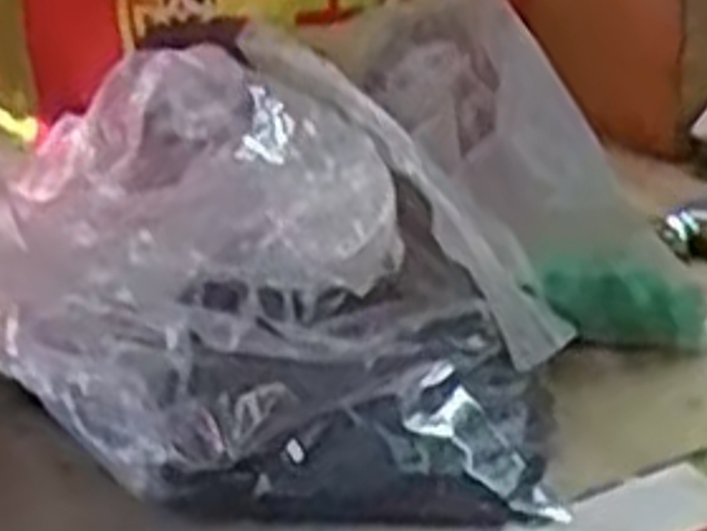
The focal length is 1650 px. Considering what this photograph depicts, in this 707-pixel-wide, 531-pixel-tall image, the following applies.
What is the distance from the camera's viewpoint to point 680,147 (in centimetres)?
80.1

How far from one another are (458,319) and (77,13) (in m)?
0.167

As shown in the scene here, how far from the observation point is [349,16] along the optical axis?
0.617m

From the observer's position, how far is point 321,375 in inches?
21.82

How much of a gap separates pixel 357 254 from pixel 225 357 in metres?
0.059

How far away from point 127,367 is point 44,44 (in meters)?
0.114

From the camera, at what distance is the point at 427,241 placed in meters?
0.635

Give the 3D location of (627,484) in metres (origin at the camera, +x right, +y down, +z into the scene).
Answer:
(0.089, 0.072, 0.534)

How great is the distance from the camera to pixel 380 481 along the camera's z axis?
1.726 ft

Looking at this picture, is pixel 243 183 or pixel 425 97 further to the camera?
pixel 425 97

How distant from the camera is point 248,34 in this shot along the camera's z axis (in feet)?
1.949

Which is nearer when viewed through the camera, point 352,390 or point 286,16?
point 352,390

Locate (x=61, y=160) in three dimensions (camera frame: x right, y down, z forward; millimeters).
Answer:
(-91, -33, 535)

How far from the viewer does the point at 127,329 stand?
58.3 centimetres

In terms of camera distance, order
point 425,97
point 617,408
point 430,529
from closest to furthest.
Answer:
point 430,529, point 617,408, point 425,97

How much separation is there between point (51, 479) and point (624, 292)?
21.0 centimetres

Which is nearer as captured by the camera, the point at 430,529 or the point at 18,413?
the point at 430,529

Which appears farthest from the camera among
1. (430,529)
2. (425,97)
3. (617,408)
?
(425,97)

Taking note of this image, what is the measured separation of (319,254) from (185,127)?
0.058 metres

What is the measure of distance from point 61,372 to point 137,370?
0.025 meters

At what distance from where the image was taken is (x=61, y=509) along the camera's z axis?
541 millimetres

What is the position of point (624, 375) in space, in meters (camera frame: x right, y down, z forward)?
(0.100, 0.041, 0.604)

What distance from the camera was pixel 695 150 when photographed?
804 millimetres
